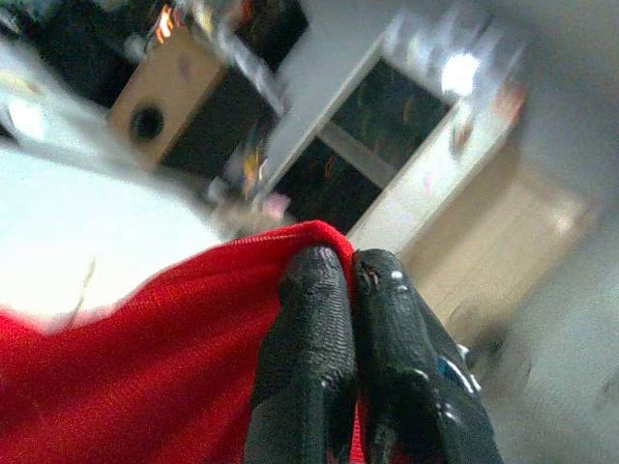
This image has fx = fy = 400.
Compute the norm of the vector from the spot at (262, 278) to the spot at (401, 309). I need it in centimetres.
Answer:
Roughly 4.4 centimetres.
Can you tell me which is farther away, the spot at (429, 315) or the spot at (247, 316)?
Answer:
It's the spot at (247, 316).
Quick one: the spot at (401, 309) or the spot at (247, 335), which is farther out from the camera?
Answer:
It would be the spot at (247, 335).
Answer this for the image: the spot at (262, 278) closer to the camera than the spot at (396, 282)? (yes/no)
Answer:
no
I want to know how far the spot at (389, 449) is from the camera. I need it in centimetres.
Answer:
Roughly 6.0 centimetres from the viewpoint.
